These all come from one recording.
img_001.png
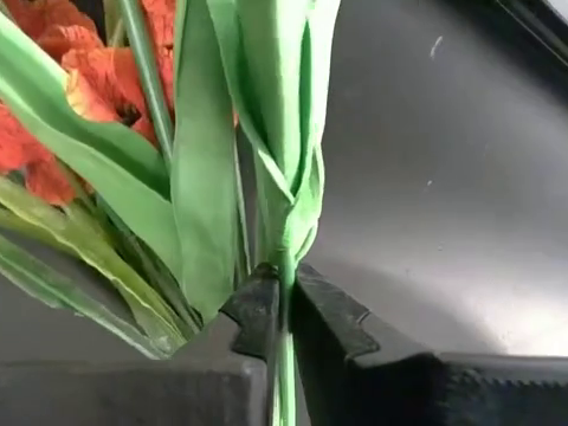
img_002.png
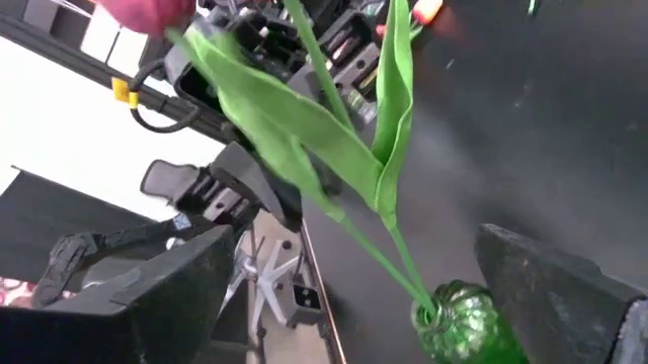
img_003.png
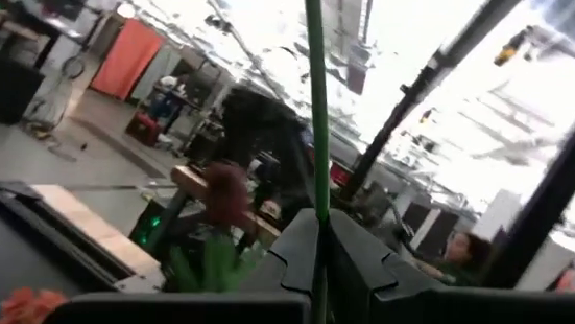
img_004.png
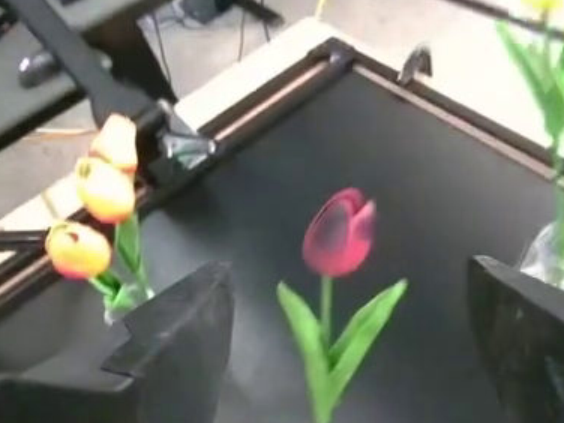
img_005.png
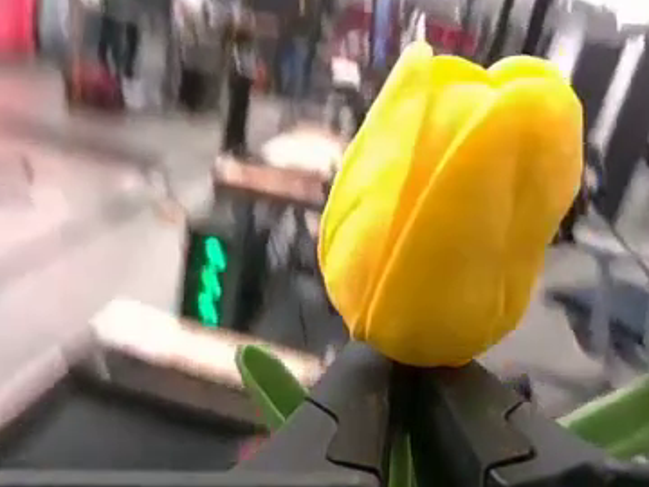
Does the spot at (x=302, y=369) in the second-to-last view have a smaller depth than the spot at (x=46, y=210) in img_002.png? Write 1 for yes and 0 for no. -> 1
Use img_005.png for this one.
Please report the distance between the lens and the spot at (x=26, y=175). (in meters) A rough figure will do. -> 3.72 m.
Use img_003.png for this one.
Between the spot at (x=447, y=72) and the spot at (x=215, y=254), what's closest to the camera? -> The spot at (x=215, y=254).
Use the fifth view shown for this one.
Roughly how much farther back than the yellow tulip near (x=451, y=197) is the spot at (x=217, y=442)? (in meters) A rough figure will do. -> 0.56 m.
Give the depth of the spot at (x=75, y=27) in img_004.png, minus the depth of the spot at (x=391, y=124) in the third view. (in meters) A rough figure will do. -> -0.68 m.
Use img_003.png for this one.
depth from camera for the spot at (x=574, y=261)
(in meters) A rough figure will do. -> 2.65 m.
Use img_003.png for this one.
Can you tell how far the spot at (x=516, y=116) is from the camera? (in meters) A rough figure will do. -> 3.23 m.
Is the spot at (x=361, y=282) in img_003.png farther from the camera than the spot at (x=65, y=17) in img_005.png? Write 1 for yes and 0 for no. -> 0
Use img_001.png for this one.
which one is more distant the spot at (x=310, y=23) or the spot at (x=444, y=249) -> The spot at (x=444, y=249).
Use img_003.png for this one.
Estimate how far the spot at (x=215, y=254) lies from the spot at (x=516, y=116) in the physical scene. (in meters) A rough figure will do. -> 3.63 m.
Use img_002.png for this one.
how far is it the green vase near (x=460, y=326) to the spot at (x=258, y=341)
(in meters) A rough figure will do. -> 2.45 m.
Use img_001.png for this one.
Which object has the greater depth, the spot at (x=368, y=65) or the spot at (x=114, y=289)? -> The spot at (x=368, y=65).
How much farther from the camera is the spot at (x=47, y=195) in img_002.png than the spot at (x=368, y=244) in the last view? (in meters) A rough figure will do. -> 2.16 m.
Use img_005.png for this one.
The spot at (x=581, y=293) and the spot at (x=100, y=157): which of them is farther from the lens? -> The spot at (x=100, y=157).
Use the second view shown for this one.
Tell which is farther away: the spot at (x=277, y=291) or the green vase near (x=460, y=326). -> The spot at (x=277, y=291).
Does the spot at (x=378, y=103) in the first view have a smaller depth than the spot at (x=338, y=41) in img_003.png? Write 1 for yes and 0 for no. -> 1
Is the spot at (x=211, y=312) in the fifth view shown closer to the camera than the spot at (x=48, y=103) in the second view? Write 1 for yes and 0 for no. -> 1
